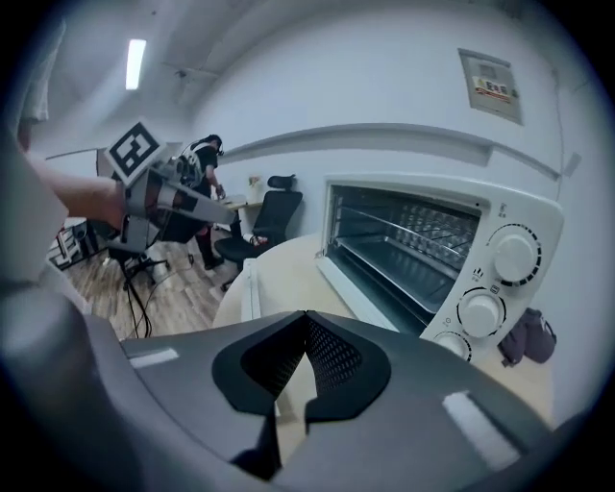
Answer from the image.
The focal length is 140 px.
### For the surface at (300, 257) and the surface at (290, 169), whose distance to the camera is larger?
the surface at (290, 169)

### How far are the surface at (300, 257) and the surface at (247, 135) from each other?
approx. 178.1 cm

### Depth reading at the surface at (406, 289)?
approx. 21.2 cm

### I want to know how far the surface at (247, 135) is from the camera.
approx. 145.5 cm

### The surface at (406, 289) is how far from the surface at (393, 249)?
approx. 21.9 cm

